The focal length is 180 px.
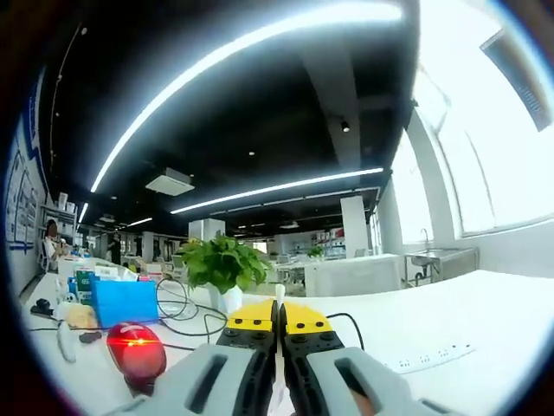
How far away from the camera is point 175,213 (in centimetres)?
492.2

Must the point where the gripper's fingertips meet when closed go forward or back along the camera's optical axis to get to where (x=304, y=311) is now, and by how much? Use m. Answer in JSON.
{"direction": "back", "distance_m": 0.042}

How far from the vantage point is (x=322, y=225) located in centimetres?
497.4

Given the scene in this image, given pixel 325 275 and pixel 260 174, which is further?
pixel 260 174

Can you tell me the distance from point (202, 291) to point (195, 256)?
0.489 metres

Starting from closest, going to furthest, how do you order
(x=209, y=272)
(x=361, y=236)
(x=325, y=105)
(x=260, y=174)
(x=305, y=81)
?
1. (x=209, y=272)
2. (x=305, y=81)
3. (x=325, y=105)
4. (x=260, y=174)
5. (x=361, y=236)

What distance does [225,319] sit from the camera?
54.0cm

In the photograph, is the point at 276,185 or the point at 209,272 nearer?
the point at 209,272

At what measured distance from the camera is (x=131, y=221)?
14.460ft

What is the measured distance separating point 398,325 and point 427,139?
2.172 m

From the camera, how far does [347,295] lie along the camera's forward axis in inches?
30.84

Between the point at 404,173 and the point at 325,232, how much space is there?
2.696 metres

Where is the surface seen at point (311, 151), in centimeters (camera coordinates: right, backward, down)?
(41.7, -310.6, -111.1)

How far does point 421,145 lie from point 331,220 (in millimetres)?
3418

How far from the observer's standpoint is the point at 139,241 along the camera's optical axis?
14.733 feet

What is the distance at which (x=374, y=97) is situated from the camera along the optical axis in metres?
1.887

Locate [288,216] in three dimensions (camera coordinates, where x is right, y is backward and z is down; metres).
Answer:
(0.030, -5.038, 0.060)

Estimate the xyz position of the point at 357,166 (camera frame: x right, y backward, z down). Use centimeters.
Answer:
(147.0, -361.4, -99.9)

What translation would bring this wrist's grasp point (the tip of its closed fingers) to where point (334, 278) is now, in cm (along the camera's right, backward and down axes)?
(23.5, -77.5, 28.3)

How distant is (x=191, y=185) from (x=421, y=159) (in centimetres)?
430.5

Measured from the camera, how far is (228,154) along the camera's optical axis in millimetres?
3013

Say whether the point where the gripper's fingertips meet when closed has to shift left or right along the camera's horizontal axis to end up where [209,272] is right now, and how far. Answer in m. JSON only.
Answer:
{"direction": "left", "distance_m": 0.286}

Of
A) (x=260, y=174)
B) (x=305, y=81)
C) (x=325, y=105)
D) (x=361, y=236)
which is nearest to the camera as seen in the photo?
(x=305, y=81)

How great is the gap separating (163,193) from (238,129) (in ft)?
9.838

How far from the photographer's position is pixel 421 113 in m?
1.570

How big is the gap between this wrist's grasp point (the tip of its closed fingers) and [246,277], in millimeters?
532

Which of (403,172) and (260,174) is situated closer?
(403,172)
